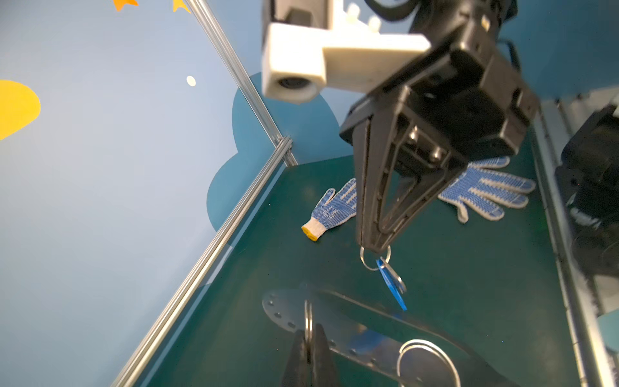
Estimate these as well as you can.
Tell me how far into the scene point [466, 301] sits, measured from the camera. It's 334 millimeters away.
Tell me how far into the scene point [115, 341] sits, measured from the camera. It's 486 millimeters away.
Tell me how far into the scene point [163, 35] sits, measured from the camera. It's 545 millimeters away.
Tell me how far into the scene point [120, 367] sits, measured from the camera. It's 493 millimeters away.
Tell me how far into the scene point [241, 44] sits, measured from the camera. It's 657 millimeters away.
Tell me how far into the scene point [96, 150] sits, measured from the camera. It's 453 millimeters away.
